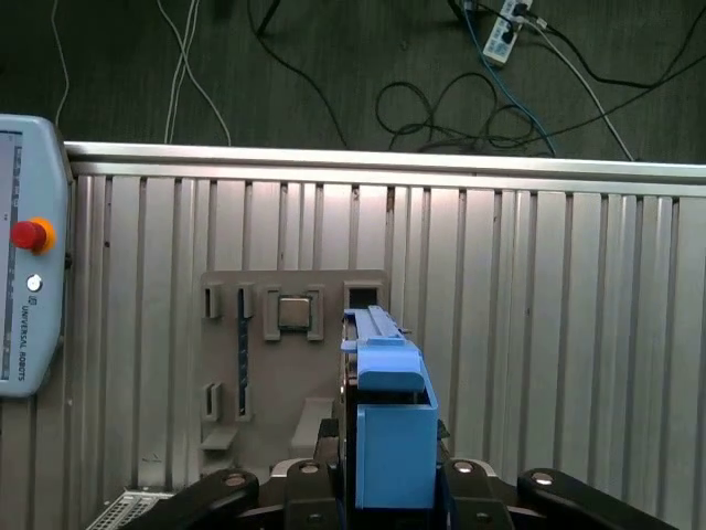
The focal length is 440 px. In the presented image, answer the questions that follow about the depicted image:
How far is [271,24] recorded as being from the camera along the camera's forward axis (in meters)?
1.320

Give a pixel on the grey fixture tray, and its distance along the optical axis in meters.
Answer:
[276,377], 0.486 meters

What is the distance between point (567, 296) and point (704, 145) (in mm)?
1252

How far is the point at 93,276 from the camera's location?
0.495m

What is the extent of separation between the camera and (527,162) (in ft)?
1.596

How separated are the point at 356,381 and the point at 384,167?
0.404 m

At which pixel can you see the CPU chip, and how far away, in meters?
(293, 311), 0.471 meters

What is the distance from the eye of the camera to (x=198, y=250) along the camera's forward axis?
49.3 centimetres

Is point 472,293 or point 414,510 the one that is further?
point 472,293

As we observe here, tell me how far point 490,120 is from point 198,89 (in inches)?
35.25

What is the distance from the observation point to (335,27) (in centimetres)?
131.8

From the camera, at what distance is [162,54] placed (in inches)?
52.42

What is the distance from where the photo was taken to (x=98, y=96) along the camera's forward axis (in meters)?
1.341

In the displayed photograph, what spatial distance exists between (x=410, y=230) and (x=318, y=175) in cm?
12.1

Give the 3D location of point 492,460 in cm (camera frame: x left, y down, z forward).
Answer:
(-16.0, 21.5, 49.1)

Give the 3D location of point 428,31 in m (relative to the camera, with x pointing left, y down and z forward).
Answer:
(-0.236, -0.722, 1.315)

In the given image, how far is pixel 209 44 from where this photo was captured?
4.349 feet

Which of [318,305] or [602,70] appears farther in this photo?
[602,70]
